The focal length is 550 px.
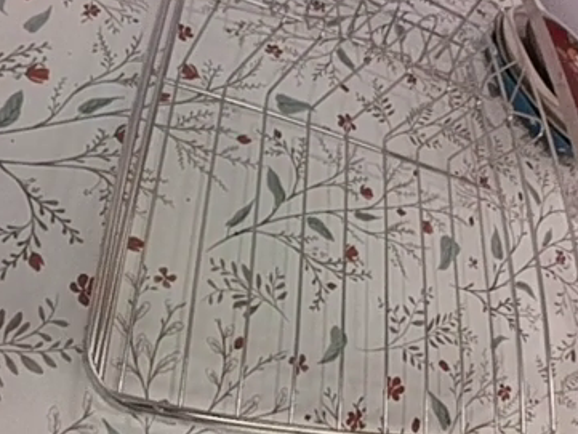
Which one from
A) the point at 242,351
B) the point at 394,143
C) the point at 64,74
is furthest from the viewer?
the point at 394,143

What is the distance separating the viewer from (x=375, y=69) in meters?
0.466

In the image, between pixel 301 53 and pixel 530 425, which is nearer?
pixel 530 425

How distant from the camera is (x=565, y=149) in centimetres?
53.3

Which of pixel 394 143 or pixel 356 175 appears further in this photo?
pixel 394 143

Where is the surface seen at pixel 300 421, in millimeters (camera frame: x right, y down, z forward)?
(8, 116, 297)

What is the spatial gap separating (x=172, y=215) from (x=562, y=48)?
0.517 meters

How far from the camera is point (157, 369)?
276 mm

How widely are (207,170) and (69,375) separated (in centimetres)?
15.4

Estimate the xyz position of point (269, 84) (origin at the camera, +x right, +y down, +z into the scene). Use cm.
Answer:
(-1.3, -9.9, 40.2)

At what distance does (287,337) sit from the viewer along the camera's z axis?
0.318m

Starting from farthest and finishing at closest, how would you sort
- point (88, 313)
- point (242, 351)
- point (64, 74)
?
point (64, 74) → point (242, 351) → point (88, 313)

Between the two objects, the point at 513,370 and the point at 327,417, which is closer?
the point at 327,417

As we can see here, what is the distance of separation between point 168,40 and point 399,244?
0.704 ft

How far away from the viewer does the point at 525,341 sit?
15.93 inches

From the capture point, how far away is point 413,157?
435 mm

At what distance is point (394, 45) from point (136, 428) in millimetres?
402

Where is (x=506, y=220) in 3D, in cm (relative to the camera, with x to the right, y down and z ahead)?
(19.2, 0.2, 45.6)

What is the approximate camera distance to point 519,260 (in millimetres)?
441

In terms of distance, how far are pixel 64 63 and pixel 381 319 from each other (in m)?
0.271

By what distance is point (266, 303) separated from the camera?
0.321 metres

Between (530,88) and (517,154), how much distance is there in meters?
0.069

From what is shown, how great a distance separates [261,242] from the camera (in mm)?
338
